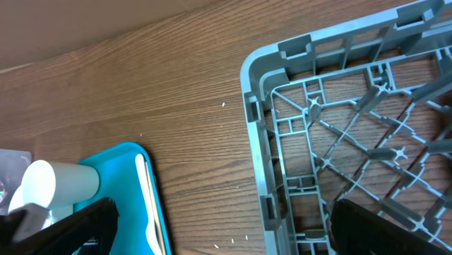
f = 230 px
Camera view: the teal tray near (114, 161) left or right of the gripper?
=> Left.
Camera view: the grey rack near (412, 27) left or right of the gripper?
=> Right.
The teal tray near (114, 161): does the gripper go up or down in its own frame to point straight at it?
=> Down.
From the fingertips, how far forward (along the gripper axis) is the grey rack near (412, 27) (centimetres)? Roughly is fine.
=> 14 centimetres.
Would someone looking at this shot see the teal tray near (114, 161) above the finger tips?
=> Yes.
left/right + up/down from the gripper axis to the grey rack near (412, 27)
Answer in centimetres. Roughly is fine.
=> 16 centimetres to the right, then 7 centimetres up.
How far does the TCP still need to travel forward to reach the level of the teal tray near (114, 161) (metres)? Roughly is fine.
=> 0.26 metres.
